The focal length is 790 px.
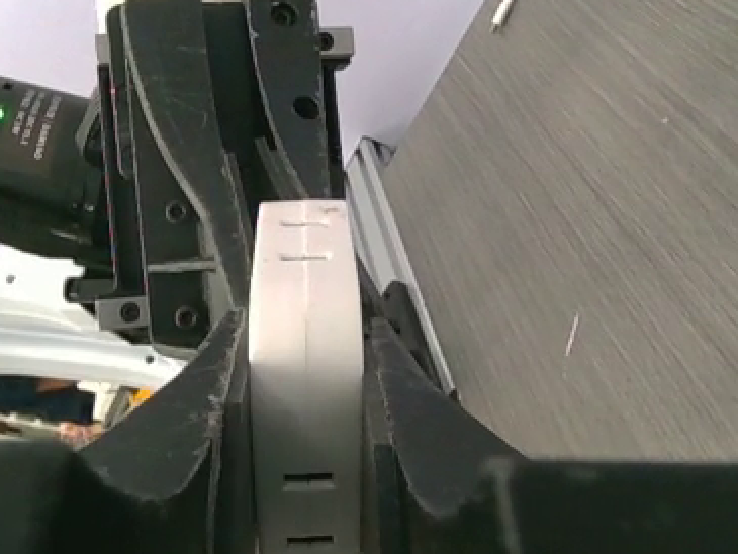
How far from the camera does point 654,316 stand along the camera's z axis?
395 mm

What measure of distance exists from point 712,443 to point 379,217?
16.00 inches

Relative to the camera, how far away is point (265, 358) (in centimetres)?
11.4

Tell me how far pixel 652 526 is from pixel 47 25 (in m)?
0.689

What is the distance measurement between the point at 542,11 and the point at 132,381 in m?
0.379

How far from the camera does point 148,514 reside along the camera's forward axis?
5.8cm

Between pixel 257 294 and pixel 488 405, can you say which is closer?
pixel 257 294

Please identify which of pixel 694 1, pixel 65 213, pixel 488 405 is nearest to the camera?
pixel 65 213

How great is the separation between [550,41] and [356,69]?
9.57 inches

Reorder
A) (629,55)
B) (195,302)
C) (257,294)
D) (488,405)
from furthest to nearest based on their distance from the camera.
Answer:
1. (488,405)
2. (629,55)
3. (195,302)
4. (257,294)

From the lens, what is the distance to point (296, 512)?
0.386 feet

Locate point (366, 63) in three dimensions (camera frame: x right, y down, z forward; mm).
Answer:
(-2, -200, 735)

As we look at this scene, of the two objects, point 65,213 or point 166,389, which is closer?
point 166,389

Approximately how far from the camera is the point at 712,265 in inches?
14.65

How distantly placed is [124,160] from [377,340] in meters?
0.133

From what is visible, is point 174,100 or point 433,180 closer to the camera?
point 174,100

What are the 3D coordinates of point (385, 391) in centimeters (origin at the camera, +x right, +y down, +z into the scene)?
(0.2, 1.5, 10.3)

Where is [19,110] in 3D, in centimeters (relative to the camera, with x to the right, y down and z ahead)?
(-14.1, -6.7, 30.9)

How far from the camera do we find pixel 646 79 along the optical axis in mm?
445

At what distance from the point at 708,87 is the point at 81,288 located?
0.322 meters

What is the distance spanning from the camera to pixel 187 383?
105mm

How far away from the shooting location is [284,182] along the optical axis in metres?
0.195

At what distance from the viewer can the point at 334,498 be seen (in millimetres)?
118
